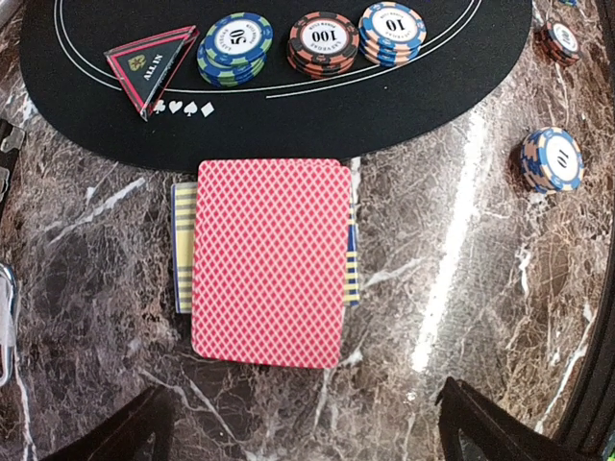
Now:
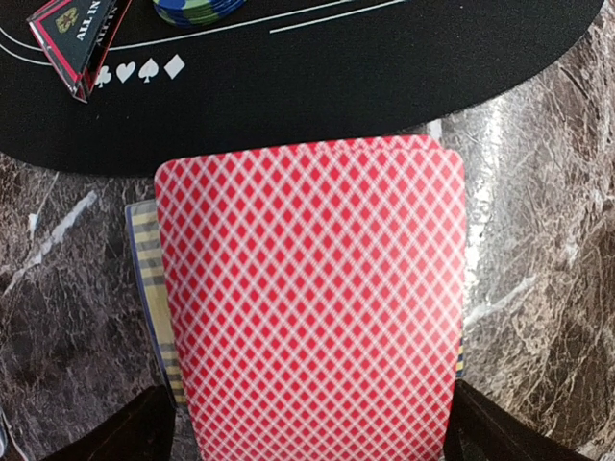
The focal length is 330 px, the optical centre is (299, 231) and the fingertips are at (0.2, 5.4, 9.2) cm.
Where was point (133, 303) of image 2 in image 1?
[158, 251]
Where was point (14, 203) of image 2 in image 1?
[76, 178]
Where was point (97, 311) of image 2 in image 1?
[130, 256]
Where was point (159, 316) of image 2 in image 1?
[183, 250]
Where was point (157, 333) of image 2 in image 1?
[177, 261]
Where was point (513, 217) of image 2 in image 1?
[404, 218]
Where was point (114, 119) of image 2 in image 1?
[164, 135]
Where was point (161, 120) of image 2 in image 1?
[196, 140]
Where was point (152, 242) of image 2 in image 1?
[188, 205]
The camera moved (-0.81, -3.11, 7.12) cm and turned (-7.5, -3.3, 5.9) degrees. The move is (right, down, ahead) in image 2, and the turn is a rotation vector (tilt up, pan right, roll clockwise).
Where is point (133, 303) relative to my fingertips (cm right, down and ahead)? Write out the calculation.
In image 1: (158, 251)
Lens distortion: noticeable, but triangulation still works here
Corrected for the turn = (158, 251) rotated by (7.5, 3.3, -5.9) degrees = (181, 221)
Parallax in y = 221 - 303 = -82 px
Pixels from centre = 221 - 231 = -10 px
Depth = (focal length · move down - pixels from centre · move ahead) / parallax = (330 · (-3.11) - (-10) · 7.12) / (-82) = (-1026.3 - (-71.2)) / (-82) = -955.1 / (-82) = 11.6 cm
Right of the camera ≈ -6.4 cm
Down from the camera ≈ 2.8 cm
Offset = (right, down, depth) - fingertips = (-6.4, 2.8, 11.6) - (0.2, 5.4, 9.2) = (-6.6, -2.6, 2.4) cm
Between the fingers? no
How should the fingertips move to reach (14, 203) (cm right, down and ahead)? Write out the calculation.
In image 1: (76, 178)
Lens distortion: too large to triangulate
Depth ≈ 11.3 cm
Right of the camera ≈ -13.2 cm
Down from the camera ≈ -1.3 cm
Offset = (right, down, depth) - fingertips = (-13.2, -1.3, 11.3) - (0.2, 5.4, 9.2) = (-13.4, -6.7, 2.1) cm
Between the fingers? no
